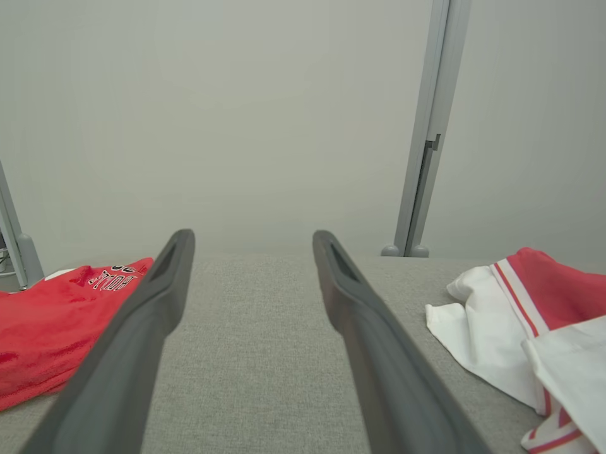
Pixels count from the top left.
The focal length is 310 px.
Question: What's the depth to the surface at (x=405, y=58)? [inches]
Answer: about 24.2 inches

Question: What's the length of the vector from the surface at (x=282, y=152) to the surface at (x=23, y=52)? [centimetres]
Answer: about 59.5 centimetres

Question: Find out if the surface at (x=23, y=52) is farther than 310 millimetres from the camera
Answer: yep

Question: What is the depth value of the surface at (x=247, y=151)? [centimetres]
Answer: about 67.2 centimetres

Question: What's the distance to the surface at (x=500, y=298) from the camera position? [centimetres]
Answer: about 32.6 centimetres

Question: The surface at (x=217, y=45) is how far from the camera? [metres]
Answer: about 0.587 metres

